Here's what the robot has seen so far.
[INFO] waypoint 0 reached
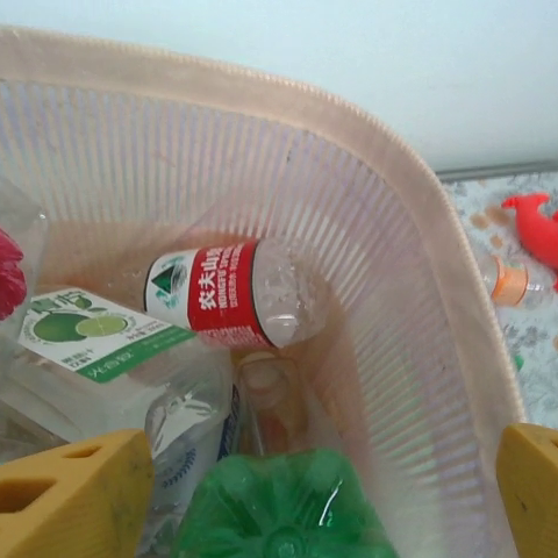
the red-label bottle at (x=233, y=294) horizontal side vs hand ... left
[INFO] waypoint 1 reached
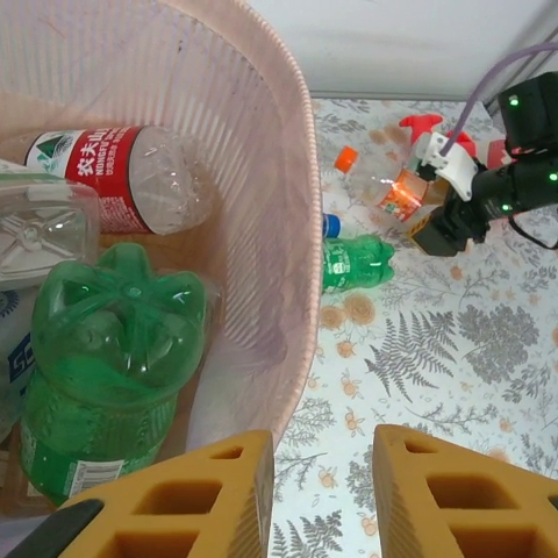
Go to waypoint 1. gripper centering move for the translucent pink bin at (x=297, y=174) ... 11mm left, then 29mm up
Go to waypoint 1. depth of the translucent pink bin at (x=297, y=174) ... 190mm
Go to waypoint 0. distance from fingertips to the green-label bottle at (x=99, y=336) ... 152mm
